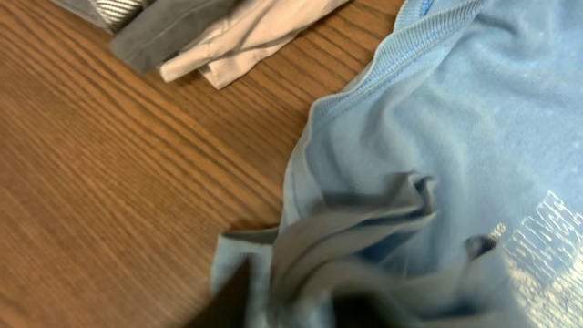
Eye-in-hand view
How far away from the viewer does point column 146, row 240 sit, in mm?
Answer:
175 mm
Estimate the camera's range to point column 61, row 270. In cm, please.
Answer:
18.3 cm
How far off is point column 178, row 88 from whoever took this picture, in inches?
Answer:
7.0 in
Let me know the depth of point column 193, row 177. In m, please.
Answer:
0.173 m
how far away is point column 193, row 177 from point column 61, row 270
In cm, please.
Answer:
10.5 cm
